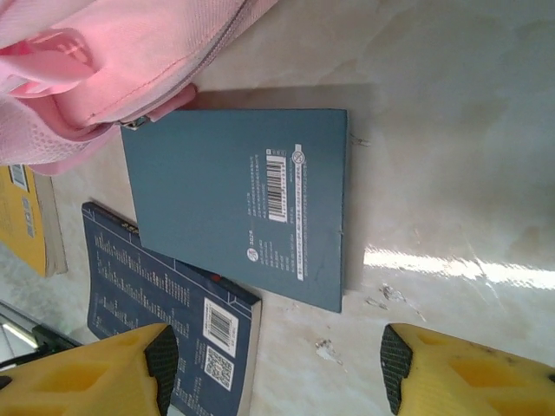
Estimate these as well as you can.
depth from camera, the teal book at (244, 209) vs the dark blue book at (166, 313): closer
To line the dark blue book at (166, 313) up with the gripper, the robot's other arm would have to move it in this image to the right.
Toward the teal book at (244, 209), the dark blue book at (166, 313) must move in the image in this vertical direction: up.
